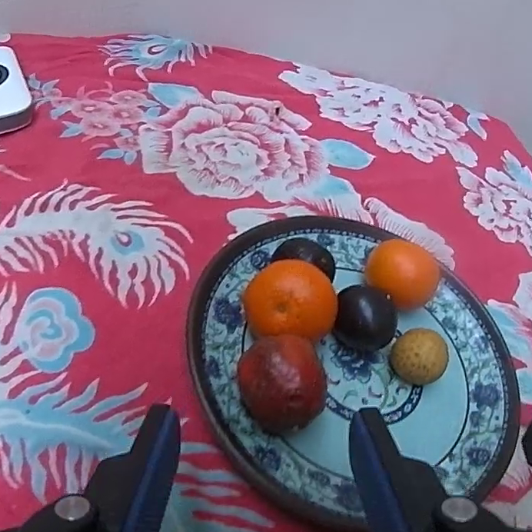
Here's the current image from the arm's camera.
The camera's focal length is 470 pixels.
- To move the blue-patterned plate located at [466, 449] farther from the frame's centre, would a left or right pan of the camera help?
[a] left
[b] right
- a
- Would a robot be mistaken if it reported that the small tan fruit located at [420, 357] appears left of the reddish fruit located at [281, 381] in the camera image?
[a] yes
[b] no
- a
